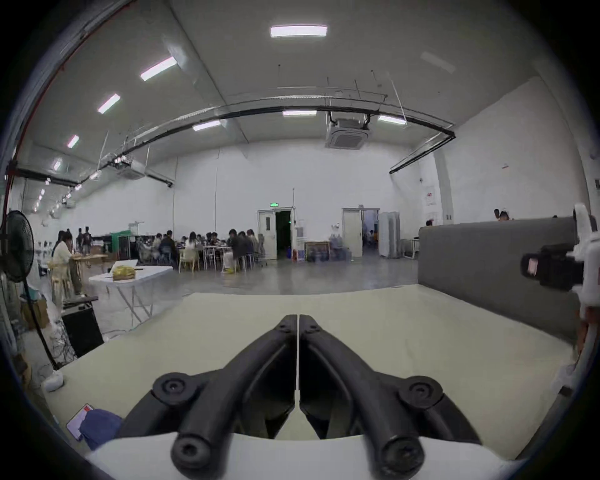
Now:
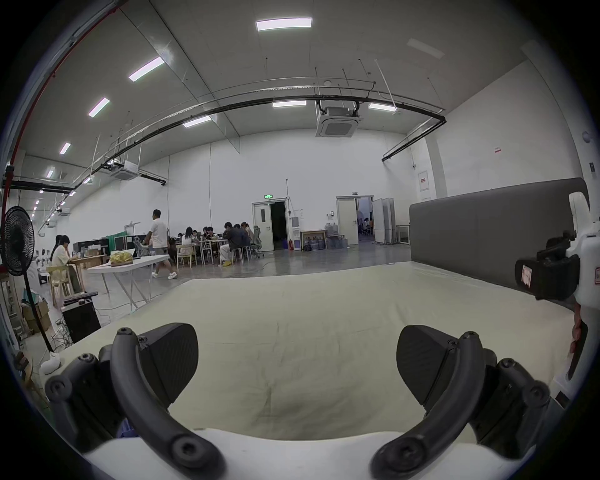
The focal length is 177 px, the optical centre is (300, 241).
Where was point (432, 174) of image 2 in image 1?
[439, 189]
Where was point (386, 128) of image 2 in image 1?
[394, 141]
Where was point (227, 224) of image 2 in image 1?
[232, 231]
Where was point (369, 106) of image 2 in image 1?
[379, 118]
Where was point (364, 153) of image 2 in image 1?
[372, 166]
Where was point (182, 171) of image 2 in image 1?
[189, 174]
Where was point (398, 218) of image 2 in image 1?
[403, 232]
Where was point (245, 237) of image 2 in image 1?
[249, 245]
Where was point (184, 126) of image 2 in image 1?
[193, 129]
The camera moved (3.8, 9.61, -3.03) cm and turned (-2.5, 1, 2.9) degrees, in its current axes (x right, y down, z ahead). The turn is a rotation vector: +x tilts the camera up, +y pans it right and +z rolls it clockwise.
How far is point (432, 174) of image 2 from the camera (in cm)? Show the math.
Match in image 1: (439, 189)
Lens distortion: too large to triangulate
Depth by eye ≈ 614.0 cm
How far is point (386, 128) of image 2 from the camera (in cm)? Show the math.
Match in image 1: (394, 141)
Lens distortion: too large to triangulate
Depth by eye ≈ 686.2 cm
